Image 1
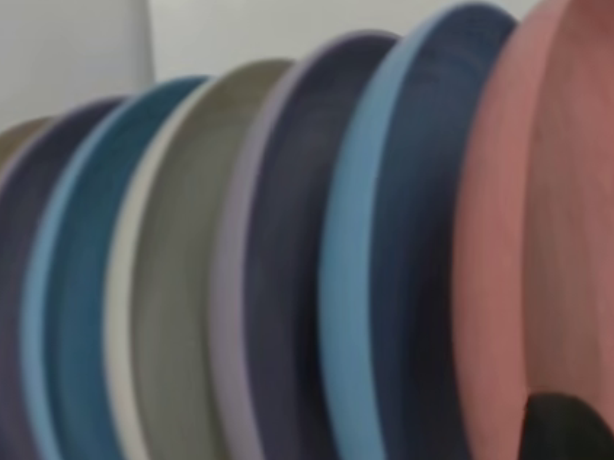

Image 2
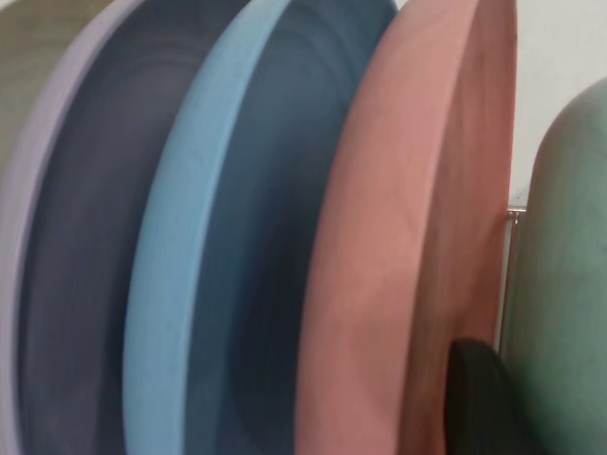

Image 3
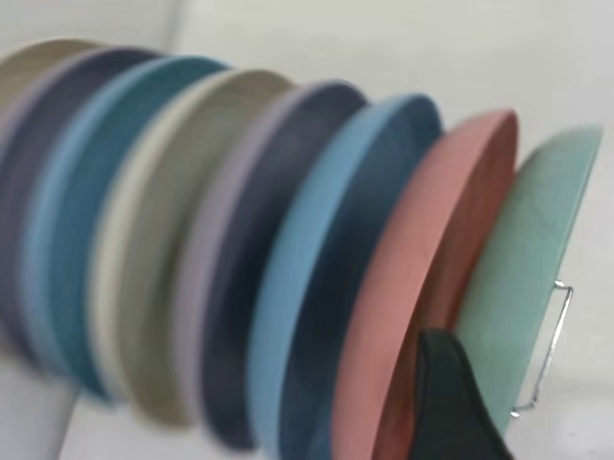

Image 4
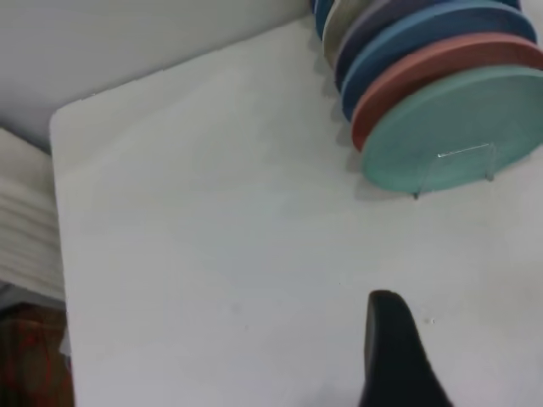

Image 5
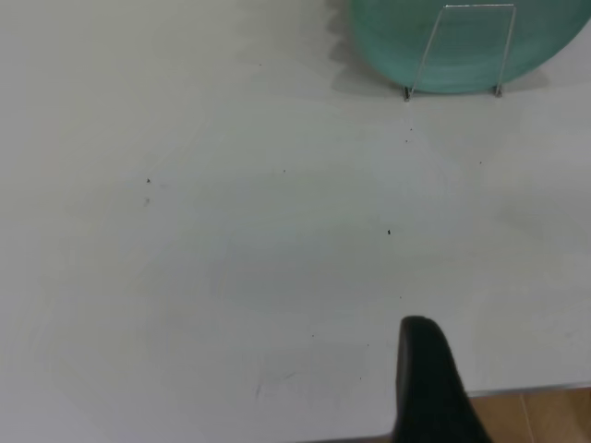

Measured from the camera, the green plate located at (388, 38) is 50 cm away.
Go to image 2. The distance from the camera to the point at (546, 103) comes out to 29 cm.
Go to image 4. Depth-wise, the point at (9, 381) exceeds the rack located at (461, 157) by 103 cm.
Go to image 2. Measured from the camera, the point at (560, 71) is 29 cm away.
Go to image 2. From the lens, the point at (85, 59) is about 15 cm away.
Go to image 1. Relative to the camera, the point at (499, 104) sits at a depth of 22 cm.
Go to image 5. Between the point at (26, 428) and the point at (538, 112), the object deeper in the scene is the point at (538, 112).
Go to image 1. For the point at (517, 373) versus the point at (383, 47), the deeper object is the point at (383, 47).
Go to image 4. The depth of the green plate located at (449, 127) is 50 cm.
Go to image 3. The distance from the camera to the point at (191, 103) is 25 cm.
